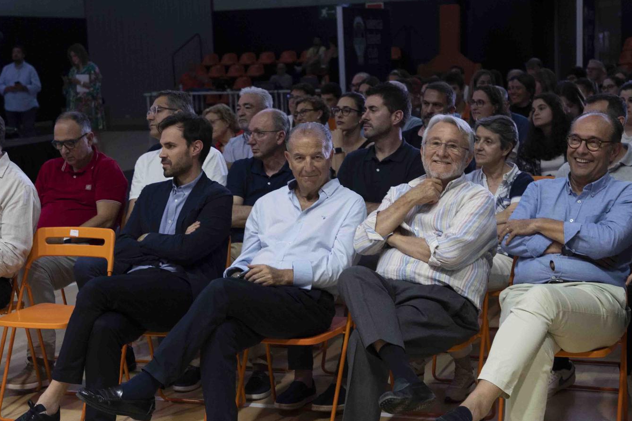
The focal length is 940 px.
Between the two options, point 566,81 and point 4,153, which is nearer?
point 4,153

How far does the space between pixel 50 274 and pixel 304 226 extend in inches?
54.1

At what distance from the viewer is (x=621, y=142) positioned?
4.09m

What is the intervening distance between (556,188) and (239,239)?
1.65 m

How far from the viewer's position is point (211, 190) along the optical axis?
383cm

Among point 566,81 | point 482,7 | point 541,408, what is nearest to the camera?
point 541,408

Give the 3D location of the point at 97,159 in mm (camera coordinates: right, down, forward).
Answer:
(-1085, -255, 4692)

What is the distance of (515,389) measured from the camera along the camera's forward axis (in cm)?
300

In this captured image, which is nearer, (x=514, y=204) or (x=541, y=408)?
(x=541, y=408)

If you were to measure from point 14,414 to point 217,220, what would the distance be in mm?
1230

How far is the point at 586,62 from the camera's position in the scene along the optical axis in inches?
516

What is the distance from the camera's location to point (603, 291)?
3.22 meters

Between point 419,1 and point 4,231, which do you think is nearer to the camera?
point 4,231

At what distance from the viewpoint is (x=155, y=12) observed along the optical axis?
17.0 metres

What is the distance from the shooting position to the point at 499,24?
1507 centimetres

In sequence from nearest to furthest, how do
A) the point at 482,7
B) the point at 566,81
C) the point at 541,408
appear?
the point at 541,408
the point at 566,81
the point at 482,7

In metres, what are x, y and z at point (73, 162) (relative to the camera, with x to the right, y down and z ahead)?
(-1.19, -0.23, 4.64)

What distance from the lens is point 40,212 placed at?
440 centimetres

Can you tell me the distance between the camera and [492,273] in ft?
12.6

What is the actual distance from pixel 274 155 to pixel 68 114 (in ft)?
3.41

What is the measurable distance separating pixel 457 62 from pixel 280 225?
427 inches

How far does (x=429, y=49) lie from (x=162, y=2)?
496cm

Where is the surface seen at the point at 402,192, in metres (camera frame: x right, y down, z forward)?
(0.33, -0.07, 3.60)
